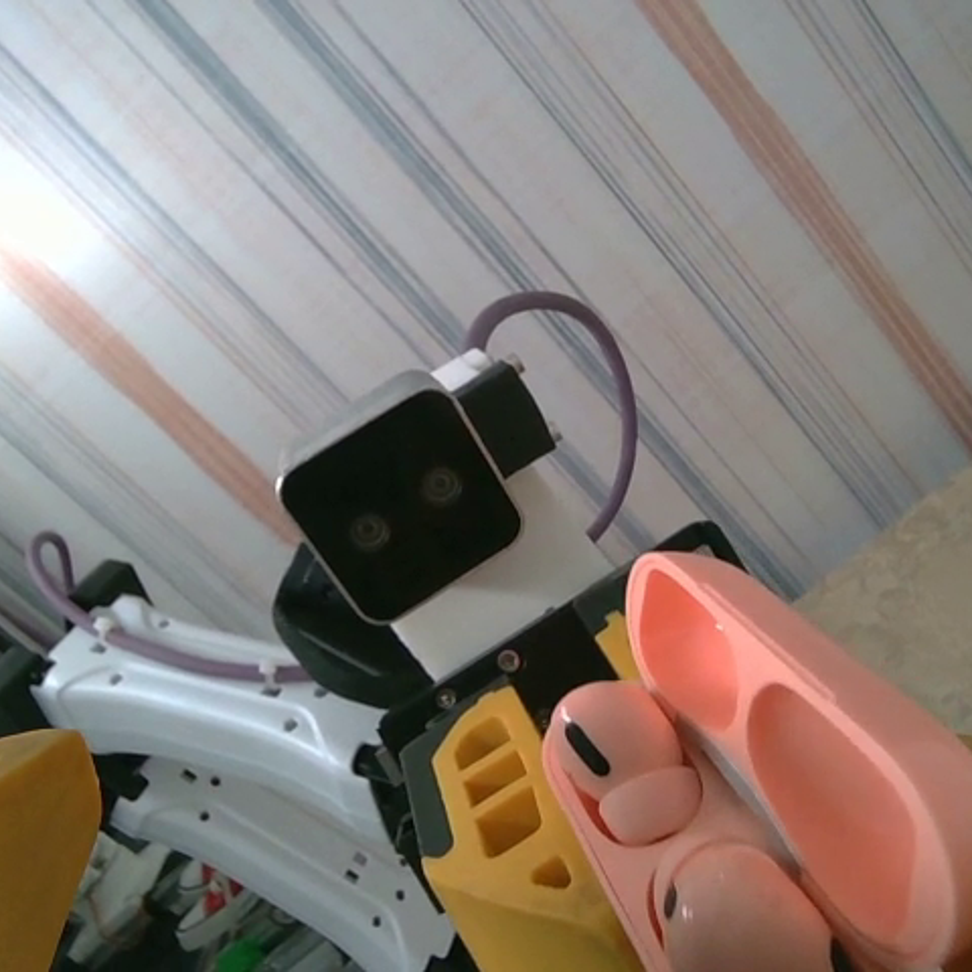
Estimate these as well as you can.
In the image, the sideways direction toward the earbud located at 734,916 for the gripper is right.
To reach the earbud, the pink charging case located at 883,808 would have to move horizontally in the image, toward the left.
